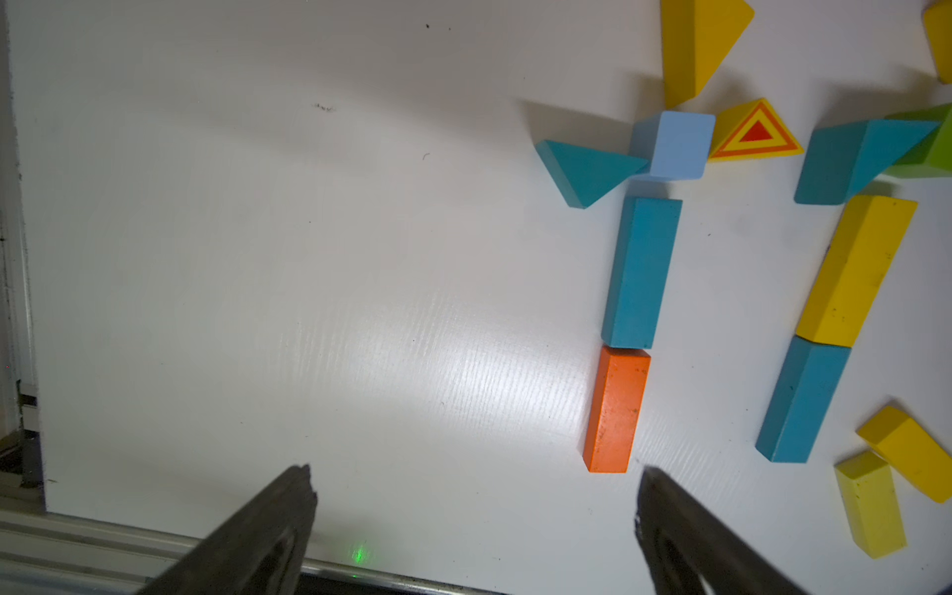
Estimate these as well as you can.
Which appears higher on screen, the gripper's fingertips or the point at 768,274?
the point at 768,274

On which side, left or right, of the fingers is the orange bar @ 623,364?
right

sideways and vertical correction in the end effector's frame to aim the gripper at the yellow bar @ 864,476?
300 mm right, then 143 mm down

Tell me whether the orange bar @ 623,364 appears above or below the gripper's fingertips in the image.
above

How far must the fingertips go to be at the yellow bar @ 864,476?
about 350 mm

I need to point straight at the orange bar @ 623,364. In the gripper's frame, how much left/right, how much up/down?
99 mm right, then 51 mm down

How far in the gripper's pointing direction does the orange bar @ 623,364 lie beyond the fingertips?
about 118 mm

